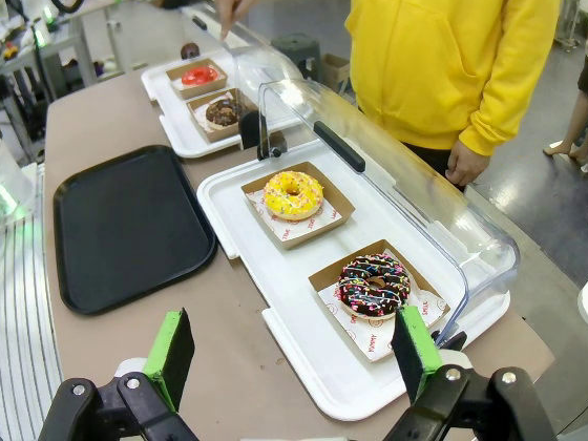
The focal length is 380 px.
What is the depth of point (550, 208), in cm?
182.5
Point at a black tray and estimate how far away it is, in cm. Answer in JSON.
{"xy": [132, 228], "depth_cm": 58.0}
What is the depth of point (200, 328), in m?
0.459
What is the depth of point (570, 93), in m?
2.885
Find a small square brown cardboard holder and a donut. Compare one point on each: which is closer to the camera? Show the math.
Small square brown cardboard holder: at (333, 194), depth ≈ 60.6 cm
Donut: at (373, 284), depth ≈ 46.6 cm
Depths: 46.6 < 60.6
Closer to the camera: donut
